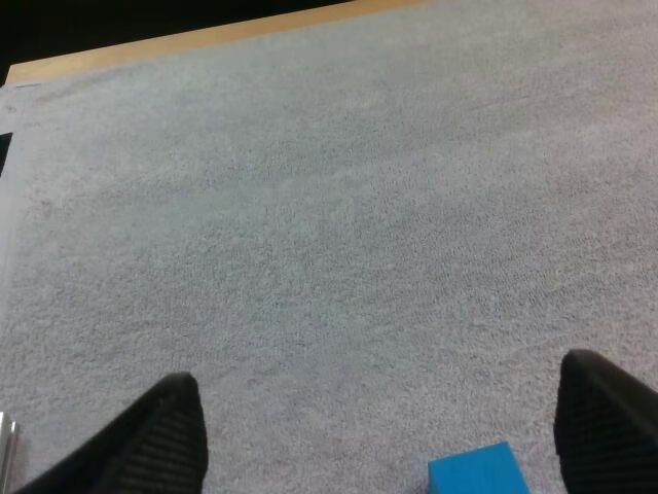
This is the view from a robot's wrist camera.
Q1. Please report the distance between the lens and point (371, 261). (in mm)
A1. 337 millimetres

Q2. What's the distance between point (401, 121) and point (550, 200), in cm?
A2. 11.4 centimetres

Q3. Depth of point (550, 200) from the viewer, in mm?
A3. 347 millimetres

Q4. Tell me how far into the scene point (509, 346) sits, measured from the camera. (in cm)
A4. 29.8 centimetres

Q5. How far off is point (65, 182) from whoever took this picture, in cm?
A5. 40.8 centimetres

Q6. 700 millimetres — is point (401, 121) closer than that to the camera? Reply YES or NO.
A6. YES

